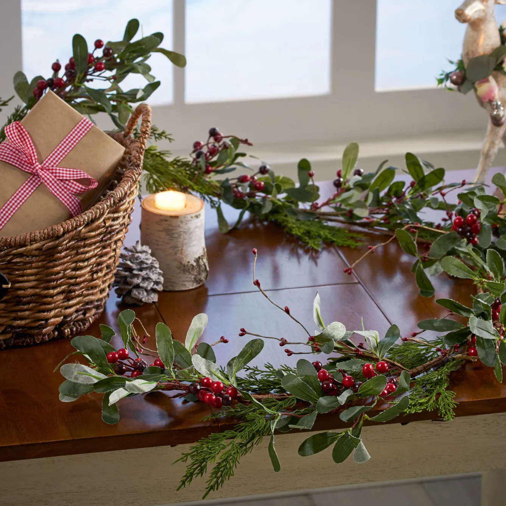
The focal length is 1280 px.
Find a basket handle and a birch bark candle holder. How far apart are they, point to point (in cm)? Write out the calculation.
Basket handle: at (145, 123), depth ≈ 138.7 cm
Birch bark candle holder: at (176, 237), depth ≈ 141.2 cm
Offset in the image plane ≈ 12.8 cm
Depth offset = 141.2 − 138.7 = 2.5 cm
Distance = √(offset in the image plane² + depth offset²) = √(12.8² + 2.5²) = 13.0 cm
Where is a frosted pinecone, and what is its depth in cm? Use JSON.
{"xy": [138, 275], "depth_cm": 140.0}
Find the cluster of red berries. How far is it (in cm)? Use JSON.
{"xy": [72, 70], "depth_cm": 151.2}
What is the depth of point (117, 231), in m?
1.32
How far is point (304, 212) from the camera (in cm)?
162.4
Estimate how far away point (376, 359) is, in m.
1.24
